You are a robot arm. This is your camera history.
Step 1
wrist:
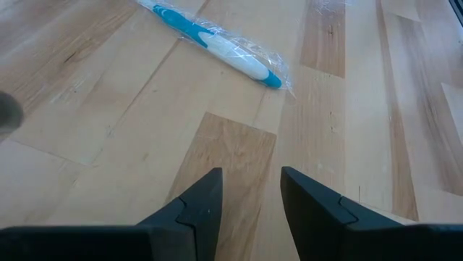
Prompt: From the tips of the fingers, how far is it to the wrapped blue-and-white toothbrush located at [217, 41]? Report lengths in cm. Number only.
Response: 10.8

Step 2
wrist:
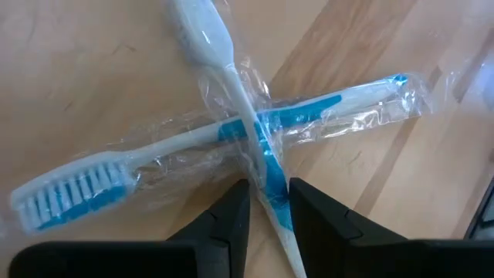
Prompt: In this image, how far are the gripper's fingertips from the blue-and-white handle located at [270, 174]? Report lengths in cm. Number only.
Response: 0.7

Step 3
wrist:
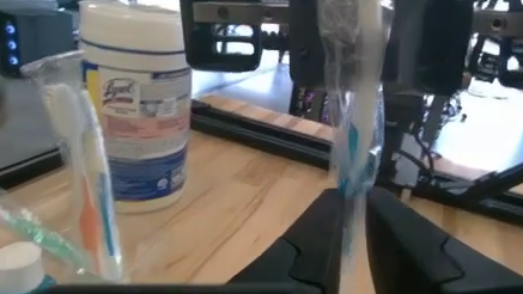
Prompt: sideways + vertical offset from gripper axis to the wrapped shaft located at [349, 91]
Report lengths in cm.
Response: left: 0.3, up: 3.0

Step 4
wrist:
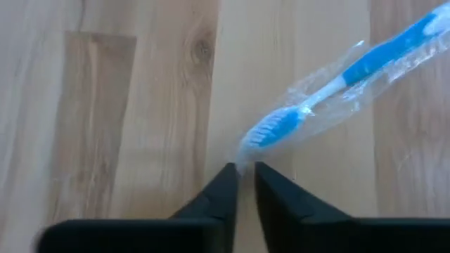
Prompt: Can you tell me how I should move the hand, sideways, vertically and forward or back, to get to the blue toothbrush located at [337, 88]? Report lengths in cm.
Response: right: 5.1, up: 3.4, forward: 2.7

